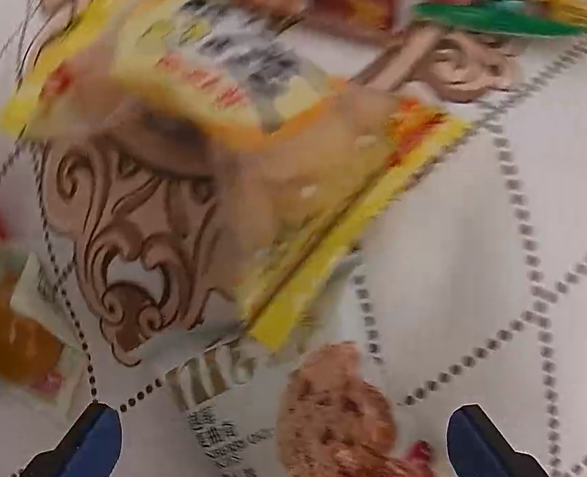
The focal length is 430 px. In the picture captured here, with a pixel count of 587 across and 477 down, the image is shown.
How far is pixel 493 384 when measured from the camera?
0.372ft

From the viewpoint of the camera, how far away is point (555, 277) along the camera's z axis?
11.2cm

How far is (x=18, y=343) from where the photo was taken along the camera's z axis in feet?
0.446

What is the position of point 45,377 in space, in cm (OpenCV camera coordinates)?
(-9.7, 5.2, 14.0)

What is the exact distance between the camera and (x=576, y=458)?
0.339ft

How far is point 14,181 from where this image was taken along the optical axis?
155 mm

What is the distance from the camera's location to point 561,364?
0.357ft

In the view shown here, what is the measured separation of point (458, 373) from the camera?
0.382 ft

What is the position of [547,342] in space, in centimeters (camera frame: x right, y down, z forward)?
(7.8, 2.9, 11.1)

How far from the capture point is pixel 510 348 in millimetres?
114

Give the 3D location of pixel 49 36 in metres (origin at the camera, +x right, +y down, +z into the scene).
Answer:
(-0.110, -0.098, 0.158)

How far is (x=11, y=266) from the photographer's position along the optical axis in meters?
0.142
